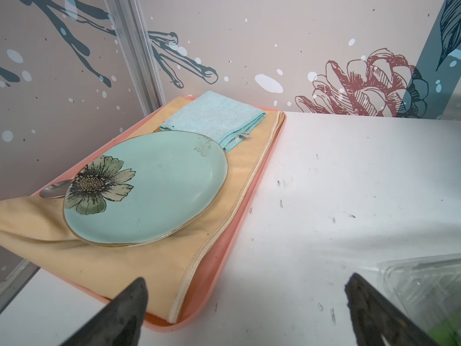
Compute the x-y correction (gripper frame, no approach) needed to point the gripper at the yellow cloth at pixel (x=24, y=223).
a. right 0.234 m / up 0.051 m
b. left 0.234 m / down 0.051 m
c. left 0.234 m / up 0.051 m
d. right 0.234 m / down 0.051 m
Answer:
b.
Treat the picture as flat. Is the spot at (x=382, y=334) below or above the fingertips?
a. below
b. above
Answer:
a.
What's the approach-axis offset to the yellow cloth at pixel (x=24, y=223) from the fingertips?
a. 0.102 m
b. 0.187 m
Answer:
a.
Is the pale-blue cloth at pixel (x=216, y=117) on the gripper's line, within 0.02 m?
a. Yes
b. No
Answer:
b.
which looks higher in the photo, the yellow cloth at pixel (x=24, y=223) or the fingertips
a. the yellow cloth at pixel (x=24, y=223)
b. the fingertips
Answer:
a.
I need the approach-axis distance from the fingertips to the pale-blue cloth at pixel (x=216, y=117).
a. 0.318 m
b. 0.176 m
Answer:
a.
